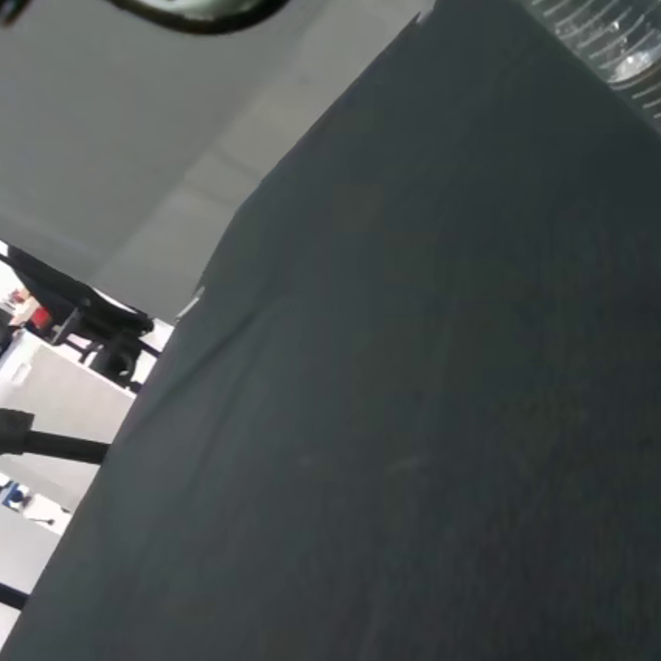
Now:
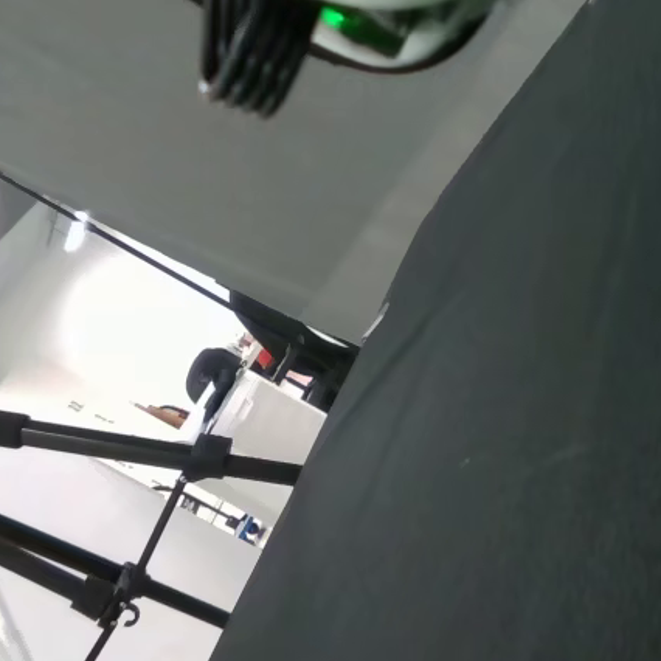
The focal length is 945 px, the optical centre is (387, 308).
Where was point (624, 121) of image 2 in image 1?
[456, 157]
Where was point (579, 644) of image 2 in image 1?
[424, 630]
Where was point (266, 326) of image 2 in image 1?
[49, 287]
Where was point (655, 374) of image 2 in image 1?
[490, 402]
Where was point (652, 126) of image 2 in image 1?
[484, 169]
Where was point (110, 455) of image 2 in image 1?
out of view
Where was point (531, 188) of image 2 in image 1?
[363, 200]
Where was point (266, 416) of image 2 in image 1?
[45, 382]
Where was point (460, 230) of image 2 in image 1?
[286, 226]
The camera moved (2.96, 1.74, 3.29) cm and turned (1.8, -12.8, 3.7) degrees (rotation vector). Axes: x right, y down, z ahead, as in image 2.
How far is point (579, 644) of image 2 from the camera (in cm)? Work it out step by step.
Match in image 1: (424, 630)
Lens distortion: small
Corrected for the turn = (424, 630) rotated by (-1.8, 12.8, -3.7) degrees = (666, 666)
Shift in x = 666 - 579 = 87 px
Pixels from centre = 666 - 387 = 279 px
Depth = (focal length × move right - pixels from centre × move ahead) / shift = (945 × 2.96 - 279 × 3.29) / 87 = (2797.2 - 917.91) / 87 = 1879.29 / 87 = 21.6 cm
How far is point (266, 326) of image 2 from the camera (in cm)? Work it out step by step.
Match in image 1: (49, 287)
Lens distortion: small
Corrected for the turn = (49, 287) rotated by (-1.8, 12.8, -3.7) degrees = (273, 331)
Shift in x = 273 - 266 = 7 px, too small to triangulate
Depth ≈ 403.5 cm
